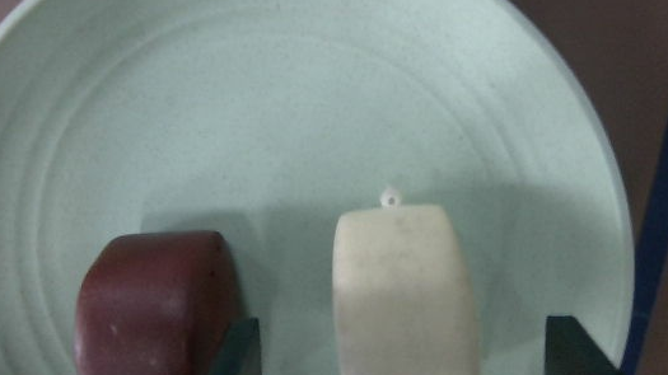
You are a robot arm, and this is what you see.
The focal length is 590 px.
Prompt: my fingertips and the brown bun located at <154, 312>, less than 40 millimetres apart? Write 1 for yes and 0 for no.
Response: 0

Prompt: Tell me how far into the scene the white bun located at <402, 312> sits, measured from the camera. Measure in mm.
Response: 149

